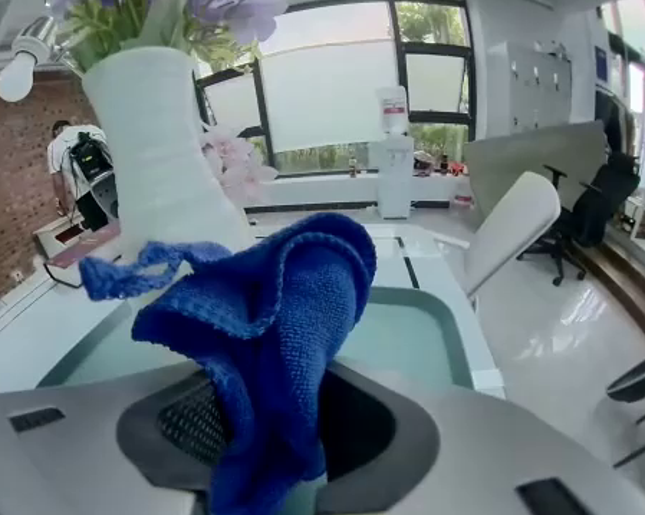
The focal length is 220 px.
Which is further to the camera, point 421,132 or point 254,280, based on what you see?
point 421,132

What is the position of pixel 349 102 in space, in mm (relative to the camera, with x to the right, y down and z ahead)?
(375, -1804, 2244)

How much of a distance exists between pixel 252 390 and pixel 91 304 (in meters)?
0.340

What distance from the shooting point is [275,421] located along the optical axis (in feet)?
0.259

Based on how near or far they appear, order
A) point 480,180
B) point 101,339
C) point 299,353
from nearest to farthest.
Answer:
1. point 299,353
2. point 101,339
3. point 480,180

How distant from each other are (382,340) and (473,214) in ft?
8.146

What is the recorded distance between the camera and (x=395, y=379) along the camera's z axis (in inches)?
3.10

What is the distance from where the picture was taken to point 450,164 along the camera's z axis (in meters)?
2.375

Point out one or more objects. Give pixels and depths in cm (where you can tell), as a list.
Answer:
- blue cloth [257, 322]: 7.8 cm
- white flower pot [152, 155]

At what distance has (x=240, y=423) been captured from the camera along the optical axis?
2.96 inches

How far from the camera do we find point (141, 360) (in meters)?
0.145

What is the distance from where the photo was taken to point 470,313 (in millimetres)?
189

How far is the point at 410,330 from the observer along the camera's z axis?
0.593 feet

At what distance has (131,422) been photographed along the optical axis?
0.037 meters

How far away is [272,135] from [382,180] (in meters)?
1.517

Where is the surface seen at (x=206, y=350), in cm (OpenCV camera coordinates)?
(-4.5, 3.8, 7.5)

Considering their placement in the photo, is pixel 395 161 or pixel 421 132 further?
pixel 421 132

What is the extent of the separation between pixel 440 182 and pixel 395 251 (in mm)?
2455
